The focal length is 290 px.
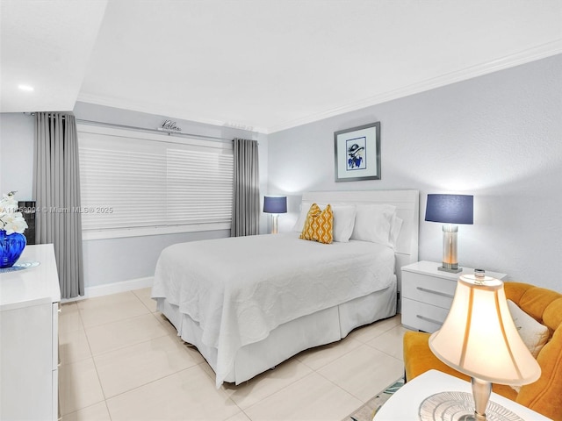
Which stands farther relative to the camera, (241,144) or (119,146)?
(241,144)

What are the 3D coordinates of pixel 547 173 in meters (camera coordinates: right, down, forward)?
(2.18, -0.31, 2.42)

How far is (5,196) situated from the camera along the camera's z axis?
1.75m

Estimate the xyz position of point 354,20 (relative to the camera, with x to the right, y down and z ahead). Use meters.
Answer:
(0.52, -1.35, 2.09)

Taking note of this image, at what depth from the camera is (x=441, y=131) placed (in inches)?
120

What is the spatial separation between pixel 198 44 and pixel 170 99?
5.11ft

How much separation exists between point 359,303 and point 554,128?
2179 mm

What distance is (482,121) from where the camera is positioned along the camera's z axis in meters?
2.76

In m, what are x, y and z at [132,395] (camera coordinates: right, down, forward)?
(-0.99, 1.23, 1.96)

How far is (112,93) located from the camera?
11.6ft

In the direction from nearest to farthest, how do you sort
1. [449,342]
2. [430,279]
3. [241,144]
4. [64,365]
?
[449,342] < [64,365] < [430,279] < [241,144]

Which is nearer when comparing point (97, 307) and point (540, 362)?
point (540, 362)

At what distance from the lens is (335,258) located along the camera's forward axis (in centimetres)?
265

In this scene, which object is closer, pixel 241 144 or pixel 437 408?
pixel 437 408

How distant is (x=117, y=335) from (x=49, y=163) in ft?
6.77

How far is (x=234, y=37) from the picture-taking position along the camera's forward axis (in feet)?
7.58

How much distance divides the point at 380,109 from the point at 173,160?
2920 millimetres

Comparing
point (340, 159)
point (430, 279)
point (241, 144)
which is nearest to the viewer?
point (430, 279)

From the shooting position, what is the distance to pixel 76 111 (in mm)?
3533

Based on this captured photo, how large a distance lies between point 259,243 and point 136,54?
2.09 m

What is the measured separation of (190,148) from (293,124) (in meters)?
1.68

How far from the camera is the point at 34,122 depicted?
3.23 m

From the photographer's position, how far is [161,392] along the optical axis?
6.50 feet
